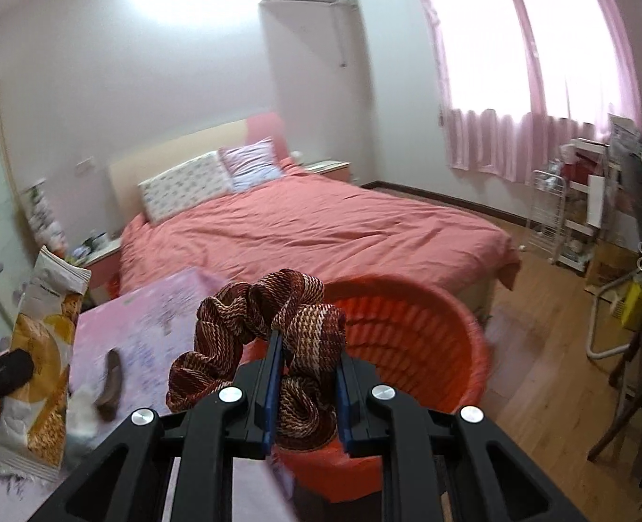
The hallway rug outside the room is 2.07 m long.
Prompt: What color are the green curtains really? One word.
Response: Pink

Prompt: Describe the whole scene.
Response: A gripper holds a brown, striped knitted item above an orange plastic basket in a bedroom. Behind it are a bed with pink bedding and two pillows, and a window with pink curtains. A shelf and other items stand along the right side of the wooden floor.

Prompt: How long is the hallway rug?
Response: The hallway rug is 2.07 m long.

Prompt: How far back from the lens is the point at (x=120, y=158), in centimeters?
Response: 173

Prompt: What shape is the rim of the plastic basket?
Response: The rim of the basket is round.

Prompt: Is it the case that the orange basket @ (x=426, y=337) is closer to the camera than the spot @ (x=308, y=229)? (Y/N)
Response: Y

